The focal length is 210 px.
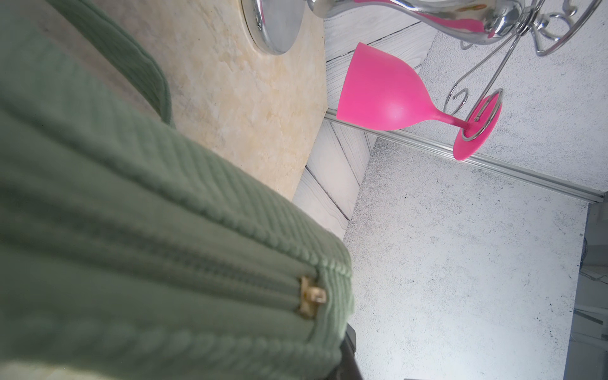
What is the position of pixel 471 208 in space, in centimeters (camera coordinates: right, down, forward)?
(54.4, 2.5, 72.0)

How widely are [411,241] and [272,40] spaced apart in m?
0.676

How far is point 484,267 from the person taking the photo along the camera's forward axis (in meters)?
0.676

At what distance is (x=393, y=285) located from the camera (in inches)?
27.70

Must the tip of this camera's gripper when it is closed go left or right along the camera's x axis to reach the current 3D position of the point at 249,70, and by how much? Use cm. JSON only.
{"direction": "left", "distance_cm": 8.6}

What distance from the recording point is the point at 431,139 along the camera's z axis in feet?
2.426

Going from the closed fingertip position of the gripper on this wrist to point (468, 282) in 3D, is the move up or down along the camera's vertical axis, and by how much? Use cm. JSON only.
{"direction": "down", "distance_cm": 19.2}

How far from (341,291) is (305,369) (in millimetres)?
26

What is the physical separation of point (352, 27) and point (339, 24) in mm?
31

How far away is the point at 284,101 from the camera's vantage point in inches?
17.35

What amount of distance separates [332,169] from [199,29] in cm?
59.3

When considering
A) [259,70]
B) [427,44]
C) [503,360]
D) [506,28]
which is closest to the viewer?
[506,28]

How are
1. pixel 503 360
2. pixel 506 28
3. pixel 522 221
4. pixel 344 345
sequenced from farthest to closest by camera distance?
pixel 522 221 → pixel 503 360 → pixel 506 28 → pixel 344 345

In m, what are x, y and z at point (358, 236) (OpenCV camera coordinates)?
(0.171, 0.120, 0.755)

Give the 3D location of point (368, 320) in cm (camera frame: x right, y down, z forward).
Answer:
(18.8, 36.6, 69.1)

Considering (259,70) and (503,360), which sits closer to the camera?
(259,70)

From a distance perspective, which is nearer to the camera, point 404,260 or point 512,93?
point 512,93

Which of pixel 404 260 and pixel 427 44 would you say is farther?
pixel 404 260

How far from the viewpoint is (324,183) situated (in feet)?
2.493

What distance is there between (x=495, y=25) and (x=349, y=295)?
0.308m

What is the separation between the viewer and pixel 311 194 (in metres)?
0.757

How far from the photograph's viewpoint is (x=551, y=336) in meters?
0.611

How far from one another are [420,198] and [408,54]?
428mm

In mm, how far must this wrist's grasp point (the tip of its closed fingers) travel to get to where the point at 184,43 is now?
240

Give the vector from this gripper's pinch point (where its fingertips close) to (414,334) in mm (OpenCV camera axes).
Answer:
(325, 341, 568)

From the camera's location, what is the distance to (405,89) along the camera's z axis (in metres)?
0.235

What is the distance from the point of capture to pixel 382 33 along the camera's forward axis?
50.0cm
